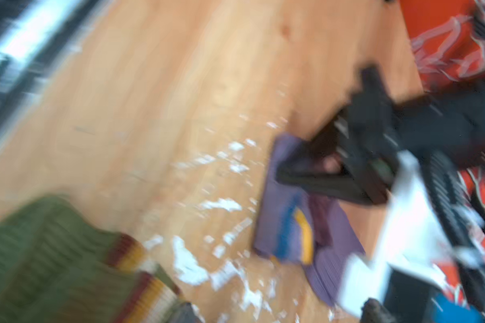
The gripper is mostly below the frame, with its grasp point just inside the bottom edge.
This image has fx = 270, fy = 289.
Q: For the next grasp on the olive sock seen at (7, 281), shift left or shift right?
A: Left.
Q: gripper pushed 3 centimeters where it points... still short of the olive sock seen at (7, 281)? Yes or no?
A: No.
